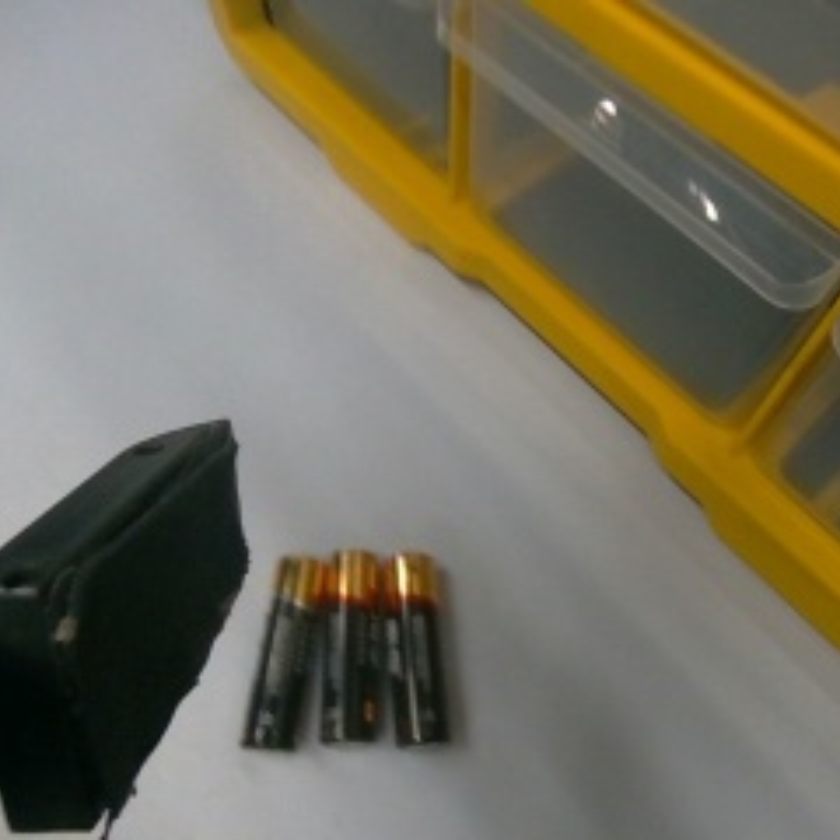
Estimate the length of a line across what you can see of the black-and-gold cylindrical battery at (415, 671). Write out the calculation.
Physical size: about 4.8 cm
Opposite edges: (409, 554), (420, 742)
Size in pixels = sqrt((420 - 409)^2 + (742 - 554)^2) = 188 px
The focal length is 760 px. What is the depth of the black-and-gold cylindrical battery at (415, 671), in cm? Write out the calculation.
Distance from the camera = focal length * physical size / size in pixels = 760 * 4.8 / 188 = 19.4 cm
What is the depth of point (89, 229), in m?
0.275
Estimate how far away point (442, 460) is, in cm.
23.7
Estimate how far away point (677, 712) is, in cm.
20.4
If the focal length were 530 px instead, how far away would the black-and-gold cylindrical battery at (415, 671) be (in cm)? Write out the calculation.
Distance from the camera = focal length * physical size / size in pixels = 530 * 4.8 / 188 = 13.5 cm
